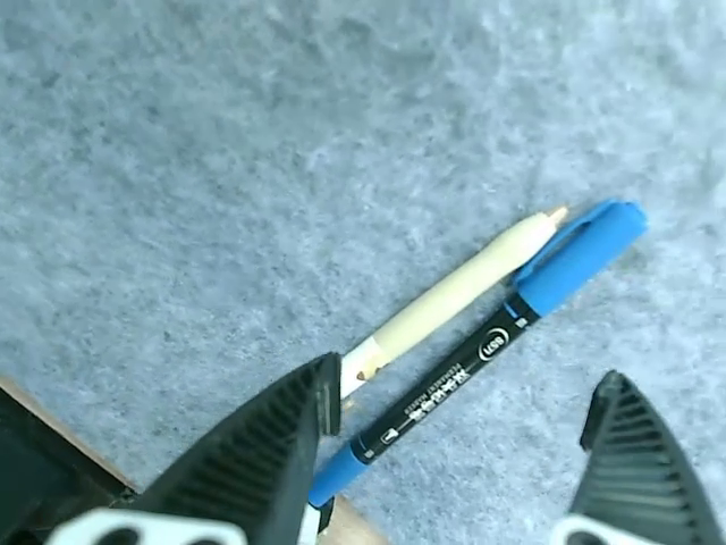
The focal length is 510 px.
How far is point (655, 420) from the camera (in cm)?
9.7
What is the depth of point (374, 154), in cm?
14.7
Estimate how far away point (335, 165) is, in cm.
14.8
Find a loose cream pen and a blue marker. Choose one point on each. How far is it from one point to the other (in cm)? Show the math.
Loose cream pen: pixel (455, 298), depth ≈ 15.2 cm
Blue marker: pixel (532, 300), depth ≈ 15.0 cm
Offset across the image ≈ 2.2 cm
Depth offset = 15.2 - 15.0 = 0.2 cm
Total distance = √(offset across the image² + depth offset²) = √(2.2² + 0.2²) = 2.2 cm
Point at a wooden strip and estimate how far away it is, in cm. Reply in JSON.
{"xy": [67, 436], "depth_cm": 17.6}
